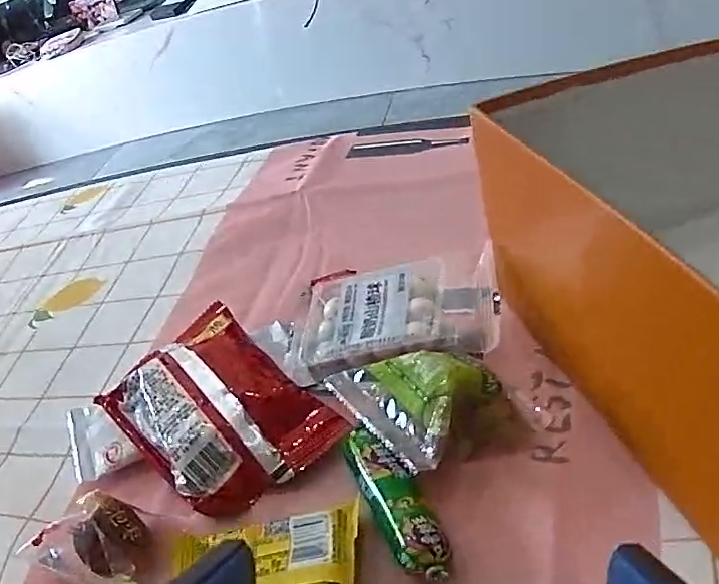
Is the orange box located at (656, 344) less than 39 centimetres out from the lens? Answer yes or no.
Yes
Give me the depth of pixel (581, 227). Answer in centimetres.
28.1
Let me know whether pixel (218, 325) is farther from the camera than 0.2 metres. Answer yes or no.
Yes
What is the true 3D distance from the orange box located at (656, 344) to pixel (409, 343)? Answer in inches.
5.2
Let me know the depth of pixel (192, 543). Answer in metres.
0.321
